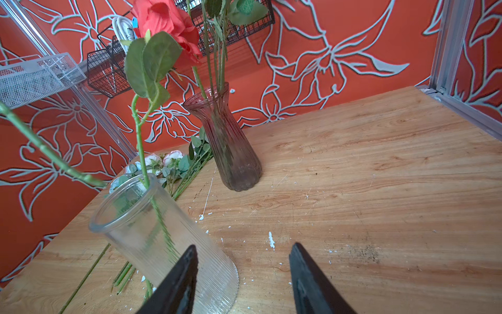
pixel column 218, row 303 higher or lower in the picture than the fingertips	Lower
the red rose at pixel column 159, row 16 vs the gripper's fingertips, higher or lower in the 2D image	Higher
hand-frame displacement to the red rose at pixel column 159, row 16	0.082 m left, 0.121 m up, 0.152 m forward
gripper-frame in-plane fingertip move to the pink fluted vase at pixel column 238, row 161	0.011 m left, 0.105 m down
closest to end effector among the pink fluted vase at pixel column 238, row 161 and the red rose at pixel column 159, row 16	The red rose
